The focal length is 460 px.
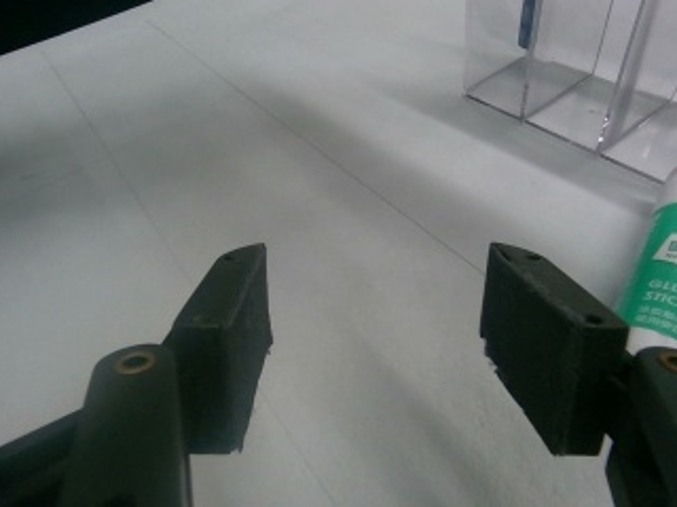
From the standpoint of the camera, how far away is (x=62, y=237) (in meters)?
0.233

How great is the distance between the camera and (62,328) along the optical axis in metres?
0.193

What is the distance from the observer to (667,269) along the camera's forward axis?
13.6 centimetres

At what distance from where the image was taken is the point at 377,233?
19.9 centimetres

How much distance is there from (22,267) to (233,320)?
20.5 cm

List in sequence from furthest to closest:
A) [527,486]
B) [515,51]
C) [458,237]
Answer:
[515,51]
[458,237]
[527,486]

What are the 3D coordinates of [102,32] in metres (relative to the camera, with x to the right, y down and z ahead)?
(-0.216, -0.202, 0.415)

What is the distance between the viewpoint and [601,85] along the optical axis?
7.55 inches

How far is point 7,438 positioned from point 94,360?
0.122ft

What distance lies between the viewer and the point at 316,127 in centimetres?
26.1

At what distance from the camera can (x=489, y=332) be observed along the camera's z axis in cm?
10.0

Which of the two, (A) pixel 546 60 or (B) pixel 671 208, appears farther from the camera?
(A) pixel 546 60

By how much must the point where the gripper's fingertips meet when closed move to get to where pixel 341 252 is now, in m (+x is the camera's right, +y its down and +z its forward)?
(-0.007, -0.007, 0.084)

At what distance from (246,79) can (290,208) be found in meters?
0.144

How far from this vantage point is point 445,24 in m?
0.322

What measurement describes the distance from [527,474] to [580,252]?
0.287ft

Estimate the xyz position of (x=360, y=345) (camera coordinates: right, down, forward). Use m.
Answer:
(0.008, 0.033, 0.165)

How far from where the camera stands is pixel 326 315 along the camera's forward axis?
176mm

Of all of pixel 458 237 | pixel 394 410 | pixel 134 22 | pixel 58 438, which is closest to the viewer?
pixel 58 438

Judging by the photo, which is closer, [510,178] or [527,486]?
[527,486]

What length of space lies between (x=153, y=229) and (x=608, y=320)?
0.674 feet

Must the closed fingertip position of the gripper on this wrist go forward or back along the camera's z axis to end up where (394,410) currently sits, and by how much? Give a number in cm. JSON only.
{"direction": "forward", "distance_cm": 3.5}

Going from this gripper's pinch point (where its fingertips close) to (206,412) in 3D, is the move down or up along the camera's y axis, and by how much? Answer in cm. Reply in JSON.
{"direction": "down", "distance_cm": 1.8}

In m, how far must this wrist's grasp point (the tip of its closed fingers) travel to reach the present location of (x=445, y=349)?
0.060

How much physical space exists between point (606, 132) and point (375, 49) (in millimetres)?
169

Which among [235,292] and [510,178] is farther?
[510,178]

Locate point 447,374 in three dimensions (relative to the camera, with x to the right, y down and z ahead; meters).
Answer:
(0.036, 0.040, 0.152)
